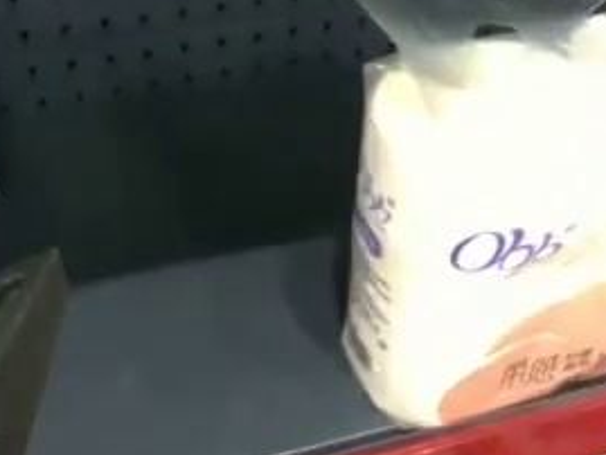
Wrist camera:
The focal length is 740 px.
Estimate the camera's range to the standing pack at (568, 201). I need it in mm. 230 mm
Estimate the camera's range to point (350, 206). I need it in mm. 441 mm
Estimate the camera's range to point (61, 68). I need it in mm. 507 mm
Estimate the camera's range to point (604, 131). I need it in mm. 221 mm
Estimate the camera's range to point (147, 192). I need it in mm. 453 mm
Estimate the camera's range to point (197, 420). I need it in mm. 335 mm
